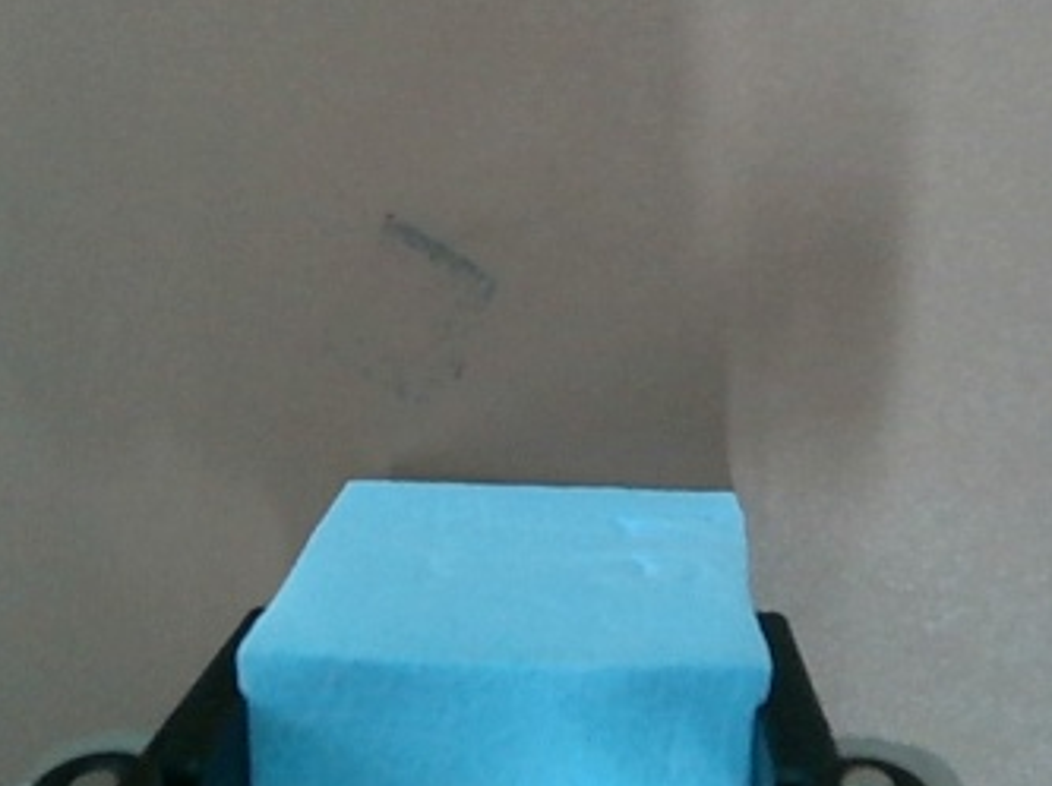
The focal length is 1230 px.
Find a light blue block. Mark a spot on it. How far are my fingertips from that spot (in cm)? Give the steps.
Where the fingertips would meet: pixel (514, 716), depth: about 16.4 cm
Light blue block: pixel (507, 683), depth: about 12.8 cm
Ahead = object depth - fingertip depth = 12.8 - 16.4 = -3.6 cm
Right of the fingertips: about 0.2 cm
Down from the fingertips: about -1.7 cm
Straight-line distance = sqrt(ahead^2 + right^2 + down^2) = sqrt((-3.6)^2 + 0.2^2 + (-1.7)^2) = 4.0 cm
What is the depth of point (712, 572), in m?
0.153
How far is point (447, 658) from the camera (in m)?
0.128
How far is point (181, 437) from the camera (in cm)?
19.2
